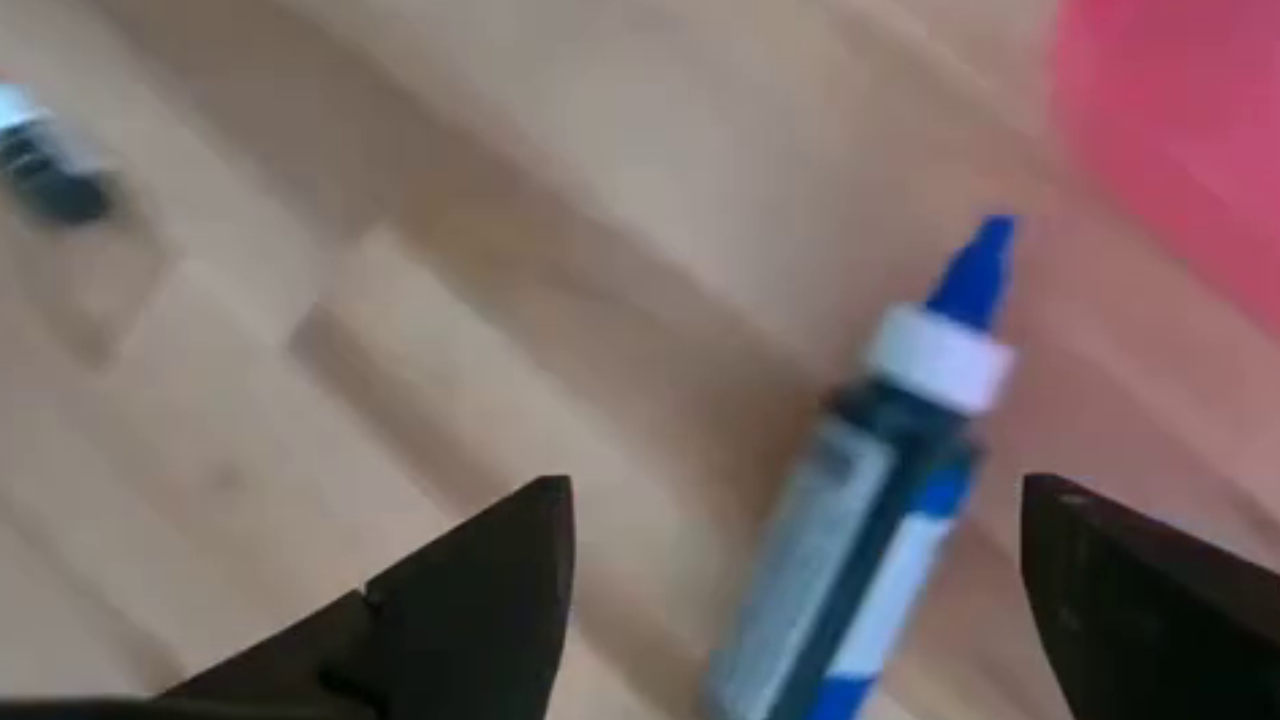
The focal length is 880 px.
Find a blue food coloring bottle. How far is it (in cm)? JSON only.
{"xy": [851, 544], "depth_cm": 17.5}
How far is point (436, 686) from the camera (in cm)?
6.7
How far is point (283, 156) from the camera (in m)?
0.231
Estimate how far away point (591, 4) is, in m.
0.214
